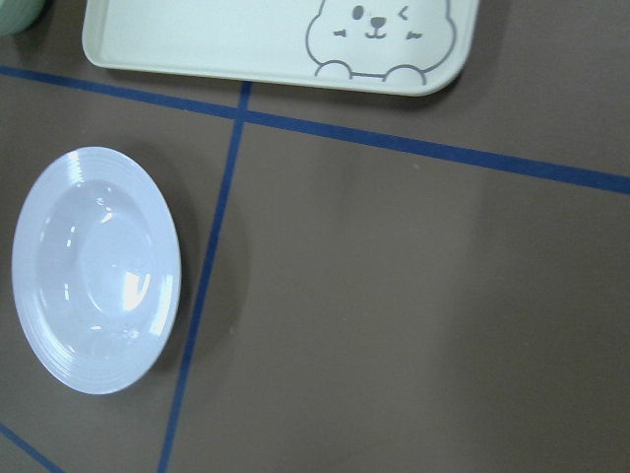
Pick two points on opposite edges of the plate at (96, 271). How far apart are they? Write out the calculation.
Real size: about 22.2 cm
Edges: (96, 147), (96, 393)
Size in the image = 393 - 147 = 246 px
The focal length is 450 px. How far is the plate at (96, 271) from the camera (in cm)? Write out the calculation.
Distance from the camera = focal length * real size / size in the image = 450 * 22.2 / 246 = 40.6 cm
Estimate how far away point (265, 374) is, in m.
0.366
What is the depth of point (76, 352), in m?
0.430
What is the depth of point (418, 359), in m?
0.311
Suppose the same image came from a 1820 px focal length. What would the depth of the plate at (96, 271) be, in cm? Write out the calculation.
Distance from the camera = focal length * real size / size in the image = 1820 * 22.2 / 246 = 164.2 cm
